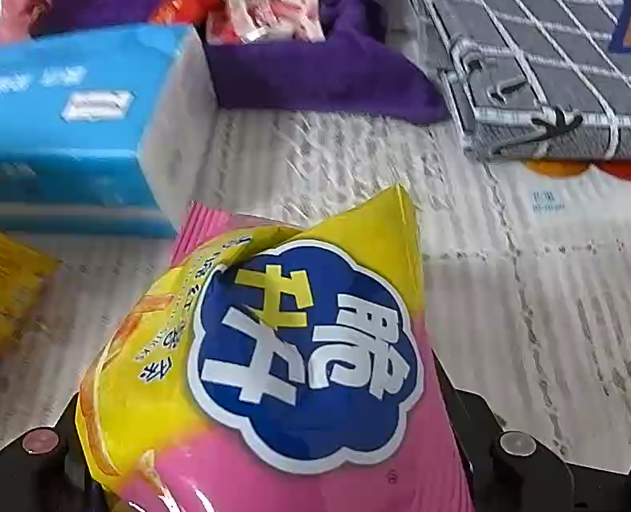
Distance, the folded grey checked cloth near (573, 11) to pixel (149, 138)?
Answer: 11 inches
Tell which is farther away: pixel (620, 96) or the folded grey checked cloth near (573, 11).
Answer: the folded grey checked cloth near (573, 11)
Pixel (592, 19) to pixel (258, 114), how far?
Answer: 9 inches
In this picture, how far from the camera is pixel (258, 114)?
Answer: 10 inches
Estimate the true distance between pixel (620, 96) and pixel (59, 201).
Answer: 11 inches
